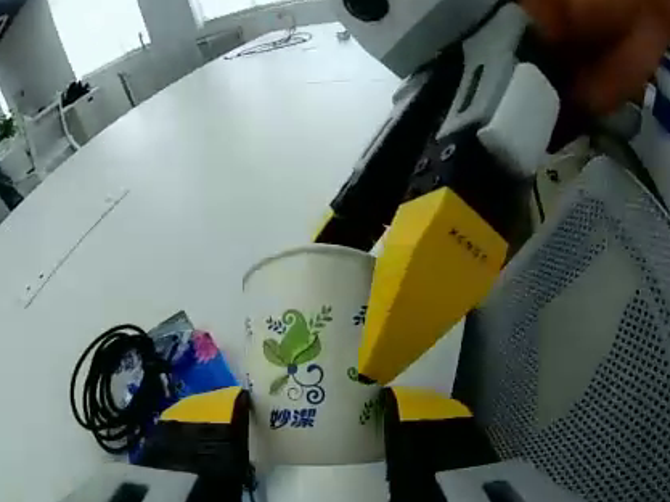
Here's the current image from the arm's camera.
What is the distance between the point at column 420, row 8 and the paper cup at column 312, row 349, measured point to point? Approx. 5.1 inches.
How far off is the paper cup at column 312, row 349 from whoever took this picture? Approx. 4.2 inches.
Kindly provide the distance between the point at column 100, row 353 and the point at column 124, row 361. Approx. 1.0 inches.
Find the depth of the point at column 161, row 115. Approx. 33.8 inches.
